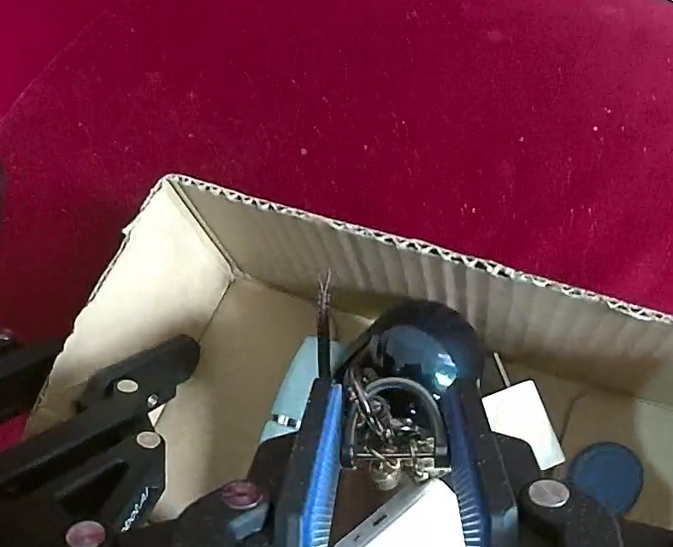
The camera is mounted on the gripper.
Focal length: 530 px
1. Say the depth of point 217,26. Answer in cm. Just the number.
32.9
2. Work out how far point 260,286 is from the camera's viewpoint. Answer in cm. Just the number.
21.8
3. Of point 379,287 and point 468,366, is the latter farther from the camera?
No.
4. Compare point 320,402 with point 516,514: which one is closer to the camera?
point 516,514
5. Camera distance of point 346,108 in cm? Just the number.
25.8
